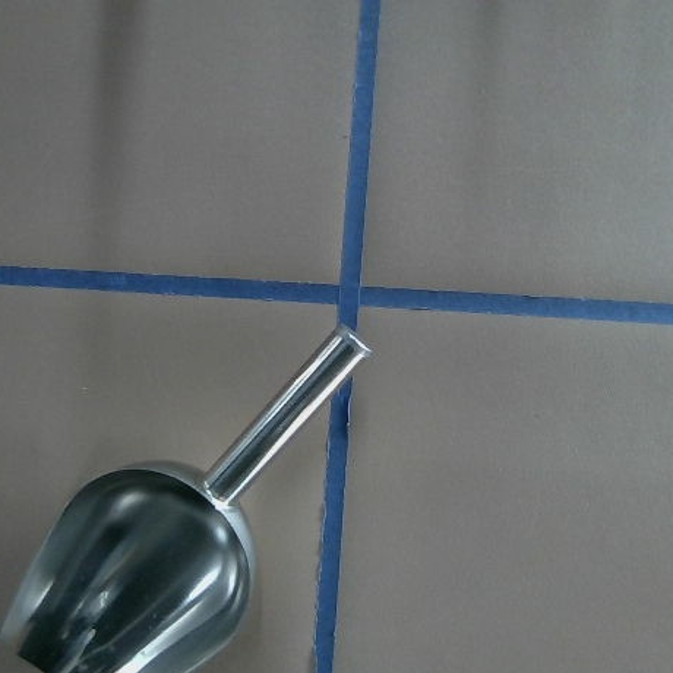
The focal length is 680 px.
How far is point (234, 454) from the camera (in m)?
0.299
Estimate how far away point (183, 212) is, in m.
0.350
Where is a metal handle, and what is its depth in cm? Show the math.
Position in the image: (321, 376)
Edge pixels: (211, 495), (357, 337)
Span in the image = √((357 - 211)² + (495 - 337)²) = 215 px
Real span ≈ 9.5 cm
Distance = focal length · real span / span in the image = 680 · 9.5 / 215 = 30.0 cm
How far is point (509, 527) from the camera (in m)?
0.334
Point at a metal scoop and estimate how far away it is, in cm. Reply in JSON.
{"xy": [135, 588], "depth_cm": 31.5}
